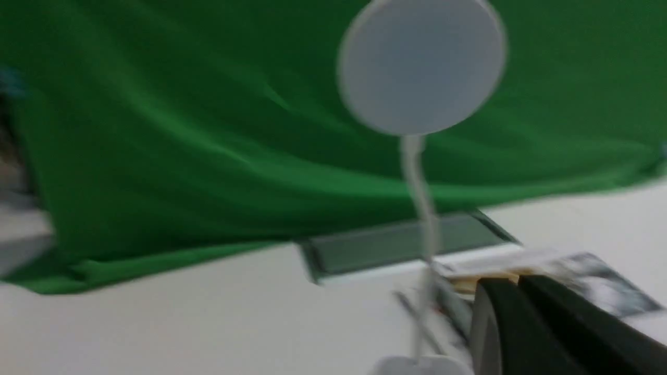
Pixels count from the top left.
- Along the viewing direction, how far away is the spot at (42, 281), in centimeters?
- About 65 cm
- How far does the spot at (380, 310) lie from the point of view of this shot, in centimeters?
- About 55 cm
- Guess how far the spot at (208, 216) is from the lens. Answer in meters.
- About 0.63 m
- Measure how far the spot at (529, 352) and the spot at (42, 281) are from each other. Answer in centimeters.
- About 72 cm
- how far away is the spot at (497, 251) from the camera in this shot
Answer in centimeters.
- About 62 cm
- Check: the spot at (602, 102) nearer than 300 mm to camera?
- No
